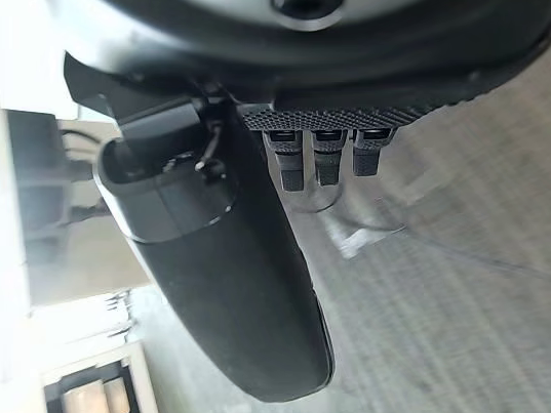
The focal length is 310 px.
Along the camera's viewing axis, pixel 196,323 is 0.076 meters out.
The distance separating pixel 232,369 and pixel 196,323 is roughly 0.019 meters.
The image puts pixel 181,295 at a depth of 0.071 meters.
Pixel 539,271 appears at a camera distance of 0.517 meters.
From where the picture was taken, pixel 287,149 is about 0.145 meters away.
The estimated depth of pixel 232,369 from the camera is 0.083 meters.
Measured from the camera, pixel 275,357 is 0.082 meters away.
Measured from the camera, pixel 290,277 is 0.076 meters away.
